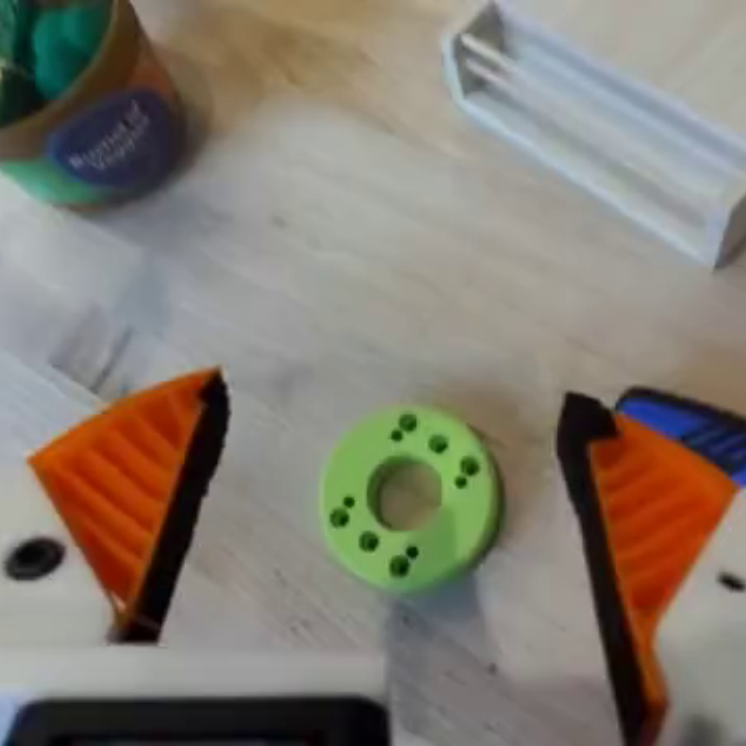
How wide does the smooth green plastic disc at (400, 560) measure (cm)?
Maybe 8.9 centimeters.
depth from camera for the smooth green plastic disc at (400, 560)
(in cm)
Around 36.4 centimeters.
